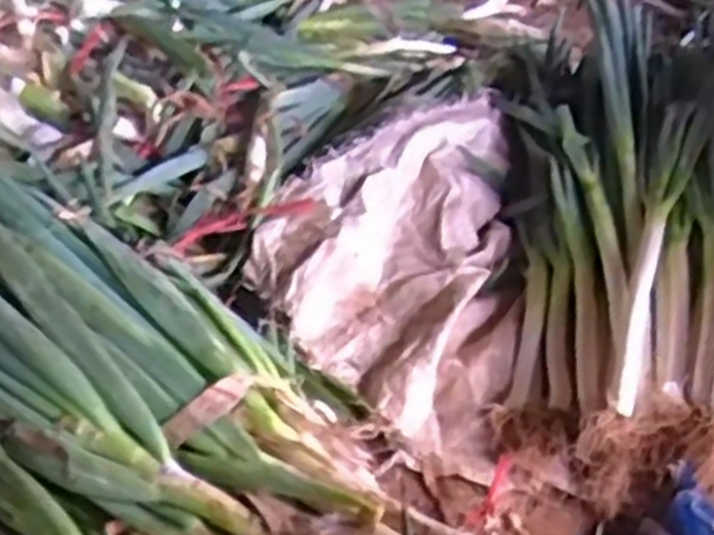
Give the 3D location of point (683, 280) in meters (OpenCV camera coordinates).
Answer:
(0.435, 0.017, 1.130)

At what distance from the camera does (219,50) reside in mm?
1559

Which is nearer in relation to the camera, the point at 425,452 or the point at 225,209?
the point at 425,452

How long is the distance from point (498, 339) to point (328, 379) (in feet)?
0.842

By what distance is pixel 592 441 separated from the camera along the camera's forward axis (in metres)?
0.962

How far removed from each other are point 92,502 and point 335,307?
431 mm

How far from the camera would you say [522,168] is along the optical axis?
54.20 inches

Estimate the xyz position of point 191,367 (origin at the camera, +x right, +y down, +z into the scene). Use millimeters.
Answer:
(-167, 102, 898)

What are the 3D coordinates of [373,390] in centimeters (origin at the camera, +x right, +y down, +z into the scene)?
(2.1, 15.5, 108.9)

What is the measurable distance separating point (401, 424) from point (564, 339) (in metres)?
0.260

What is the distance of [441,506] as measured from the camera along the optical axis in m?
0.974

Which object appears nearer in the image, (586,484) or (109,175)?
(586,484)

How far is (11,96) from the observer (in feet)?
4.460

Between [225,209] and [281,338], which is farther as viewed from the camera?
[225,209]

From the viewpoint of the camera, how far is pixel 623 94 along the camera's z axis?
1.406 metres

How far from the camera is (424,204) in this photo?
4.439ft

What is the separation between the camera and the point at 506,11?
2.035 meters

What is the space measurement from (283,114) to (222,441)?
0.713 m

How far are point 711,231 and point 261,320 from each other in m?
0.621

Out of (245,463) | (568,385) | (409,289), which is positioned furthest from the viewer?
(409,289)

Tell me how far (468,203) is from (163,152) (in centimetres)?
49.6

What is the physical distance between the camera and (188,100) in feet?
4.771

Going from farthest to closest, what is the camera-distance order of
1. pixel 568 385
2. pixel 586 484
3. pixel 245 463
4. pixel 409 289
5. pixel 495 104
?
1. pixel 495 104
2. pixel 409 289
3. pixel 568 385
4. pixel 586 484
5. pixel 245 463
